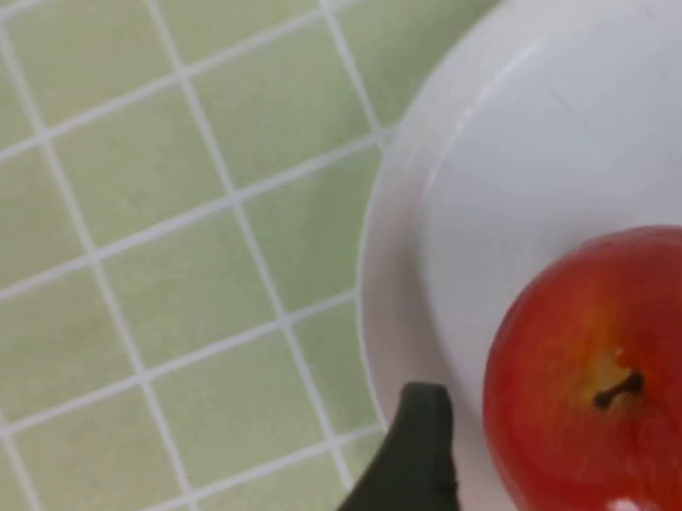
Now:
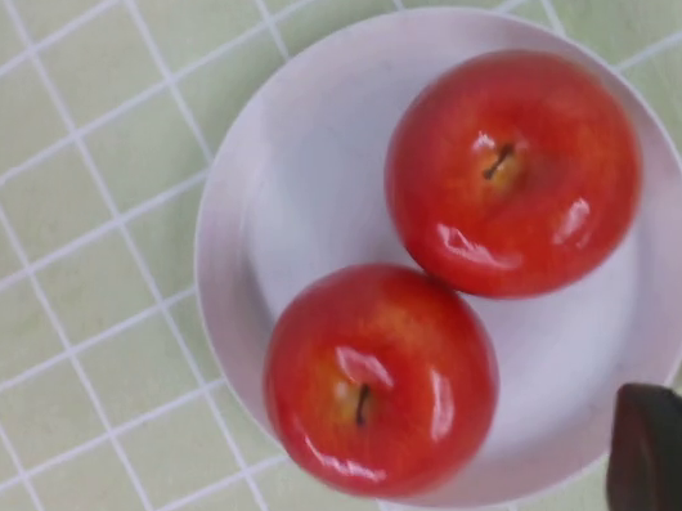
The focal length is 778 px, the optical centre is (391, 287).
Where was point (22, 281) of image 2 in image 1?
[82, 271]
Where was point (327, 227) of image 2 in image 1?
[540, 228]
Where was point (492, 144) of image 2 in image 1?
out of view
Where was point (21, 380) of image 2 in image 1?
[64, 412]
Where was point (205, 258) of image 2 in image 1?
[370, 257]
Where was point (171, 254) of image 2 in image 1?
[305, 250]
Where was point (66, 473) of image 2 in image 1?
out of view
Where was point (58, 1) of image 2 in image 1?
out of view
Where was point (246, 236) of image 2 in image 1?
[422, 232]
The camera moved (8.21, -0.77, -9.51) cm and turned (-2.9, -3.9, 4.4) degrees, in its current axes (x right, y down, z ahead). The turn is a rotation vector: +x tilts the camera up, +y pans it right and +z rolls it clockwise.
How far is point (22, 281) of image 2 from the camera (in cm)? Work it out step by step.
In image 1: (82, 271)
Lens distortion: small
With the camera's turn undone = (82, 271) rotated by (2.9, 3.9, -4.4) degrees = (140, 254)
Parallax in x = 140 - 22 = 118 px
Pixels from centre = 140 - 391 = -251 px
Depth = (focal length * move right - pixels from centre * move ahead) / parallax = (778 * 8.21 - (-251) * (-9.51)) / 118 = (6387.38 - 2387.01) / 118 = 4000.37 / 118 = 33.9 cm
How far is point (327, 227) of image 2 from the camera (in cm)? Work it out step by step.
In image 1: (540, 228)
Lens distortion: small
With the camera's turn undone = (540, 228) rotated by (2.9, 3.9, -4.4) degrees = (590, 173)
Parallax in x = 590 - 327 = 263 px
Pixels from centre = 590 - 391 = 199 px
Depth = (focal length * move right - pixels from centre * move ahead) / parallax = (778 * 8.21 - 199 * (-9.51)) / 263 = (6387.38 - (-1892.49)) / 263 = 8279.87 / 263 = 31.5 cm
